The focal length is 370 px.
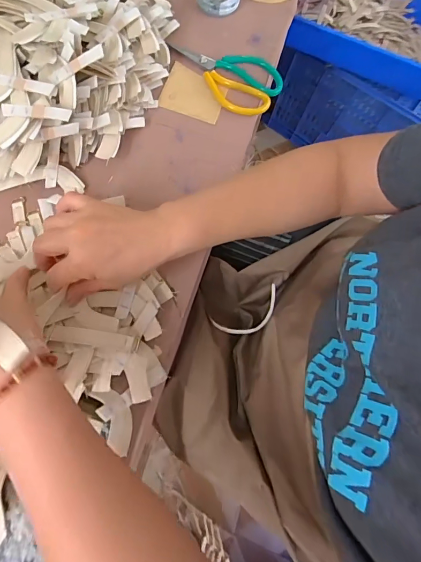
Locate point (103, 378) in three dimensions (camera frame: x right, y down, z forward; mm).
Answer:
(-109, 86, 401)

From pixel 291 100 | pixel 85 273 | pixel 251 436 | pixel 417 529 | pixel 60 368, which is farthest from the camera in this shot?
pixel 291 100

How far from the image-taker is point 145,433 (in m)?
0.393

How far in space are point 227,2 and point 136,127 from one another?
0.866ft

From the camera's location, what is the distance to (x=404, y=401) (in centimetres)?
25.7

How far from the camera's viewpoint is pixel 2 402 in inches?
10.09

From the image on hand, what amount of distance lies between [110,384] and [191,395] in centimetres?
11.7

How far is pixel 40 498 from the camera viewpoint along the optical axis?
25.6 cm

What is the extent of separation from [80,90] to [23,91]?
66mm

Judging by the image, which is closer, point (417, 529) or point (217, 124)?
point (417, 529)

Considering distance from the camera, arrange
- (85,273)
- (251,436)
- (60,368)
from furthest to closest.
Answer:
(251,436)
(60,368)
(85,273)

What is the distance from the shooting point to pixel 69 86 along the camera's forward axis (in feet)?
1.183

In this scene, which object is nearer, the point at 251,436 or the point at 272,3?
the point at 251,436

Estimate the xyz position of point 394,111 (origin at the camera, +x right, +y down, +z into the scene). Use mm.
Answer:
(471, -443, 924)

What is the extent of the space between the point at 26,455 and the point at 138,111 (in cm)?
39.3

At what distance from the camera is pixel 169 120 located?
0.481 meters

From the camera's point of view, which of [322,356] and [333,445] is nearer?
[333,445]

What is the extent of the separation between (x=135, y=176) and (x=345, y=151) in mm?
250

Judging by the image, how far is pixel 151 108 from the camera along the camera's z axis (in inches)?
18.65

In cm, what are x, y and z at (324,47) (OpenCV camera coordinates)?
(27.8, -56.3, 80.8)

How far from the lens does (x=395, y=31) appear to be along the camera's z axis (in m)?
0.901

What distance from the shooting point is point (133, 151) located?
1.520ft

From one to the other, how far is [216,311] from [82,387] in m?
0.209
